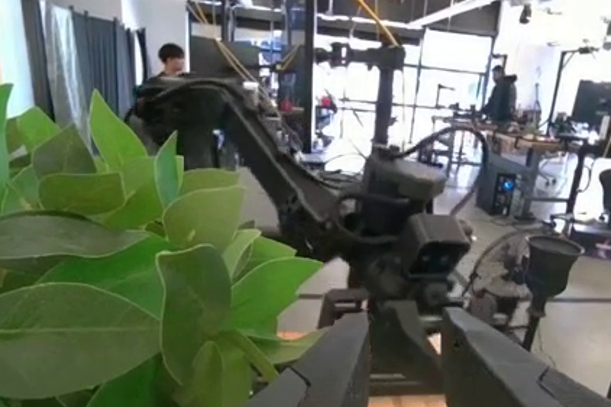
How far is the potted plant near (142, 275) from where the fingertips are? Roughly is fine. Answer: 6cm
